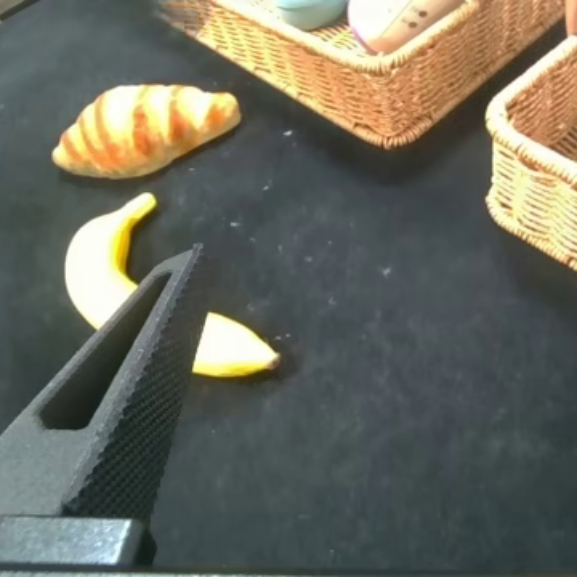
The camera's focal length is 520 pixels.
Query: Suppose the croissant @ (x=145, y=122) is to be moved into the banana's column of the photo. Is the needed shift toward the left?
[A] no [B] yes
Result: A
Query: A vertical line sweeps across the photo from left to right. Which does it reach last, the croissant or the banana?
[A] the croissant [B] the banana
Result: B
